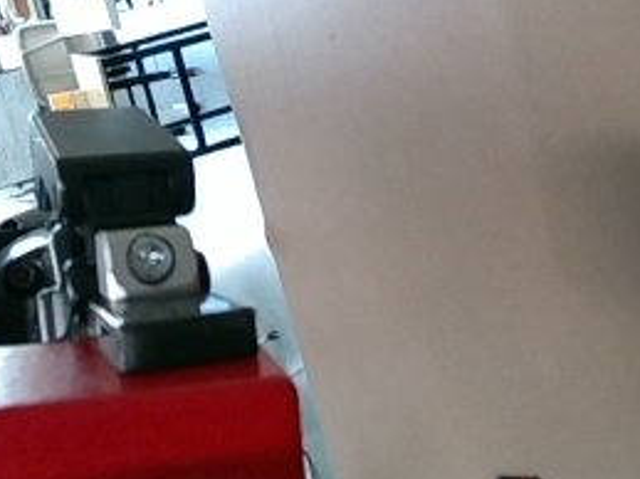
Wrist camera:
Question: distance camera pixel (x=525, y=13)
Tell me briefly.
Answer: Somewhere near 57.0 cm.

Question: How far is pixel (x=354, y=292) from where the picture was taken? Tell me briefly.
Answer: Roughly 107.9 cm from the viewpoint.

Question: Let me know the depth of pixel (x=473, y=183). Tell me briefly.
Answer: Roughly 71.4 cm from the viewpoint.

